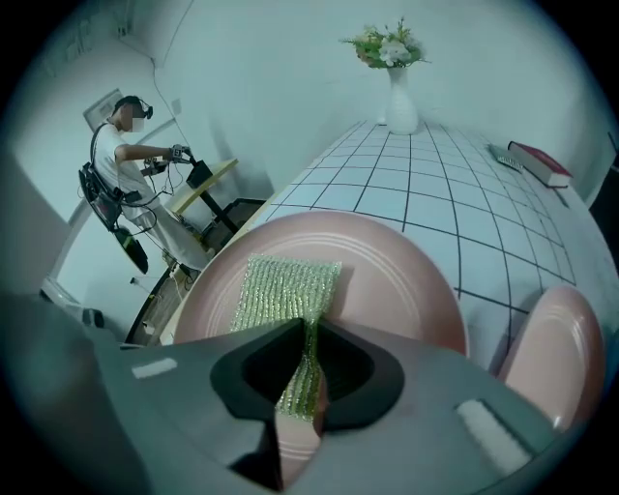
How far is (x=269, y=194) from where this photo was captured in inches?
59.75

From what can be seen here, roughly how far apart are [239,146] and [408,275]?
61.82 inches

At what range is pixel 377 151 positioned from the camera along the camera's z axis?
29.2 cm

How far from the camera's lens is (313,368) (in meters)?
0.096

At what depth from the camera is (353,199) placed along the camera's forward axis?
0.686ft

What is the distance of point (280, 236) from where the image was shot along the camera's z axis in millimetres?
174

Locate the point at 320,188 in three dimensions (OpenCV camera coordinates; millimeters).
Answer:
(19, -109, 252)

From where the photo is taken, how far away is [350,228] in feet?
0.467

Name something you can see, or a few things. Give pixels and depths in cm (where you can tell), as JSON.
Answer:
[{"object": "person", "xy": [125, 164]}, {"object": "cloth", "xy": [286, 284], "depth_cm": 12.3}, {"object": "plate", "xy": [396, 276], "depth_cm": 11.5}]

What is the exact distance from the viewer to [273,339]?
7.2cm

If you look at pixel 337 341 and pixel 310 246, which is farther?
pixel 310 246

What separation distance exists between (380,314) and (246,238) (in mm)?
164

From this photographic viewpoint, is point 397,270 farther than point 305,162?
No

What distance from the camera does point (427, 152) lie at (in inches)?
9.64

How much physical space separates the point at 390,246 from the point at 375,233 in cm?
1.7

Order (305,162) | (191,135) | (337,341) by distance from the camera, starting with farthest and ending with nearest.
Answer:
(191,135) > (305,162) > (337,341)

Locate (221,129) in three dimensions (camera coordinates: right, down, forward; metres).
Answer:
(-0.824, -1.103, 1.000)

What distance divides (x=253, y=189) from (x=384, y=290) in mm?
1768
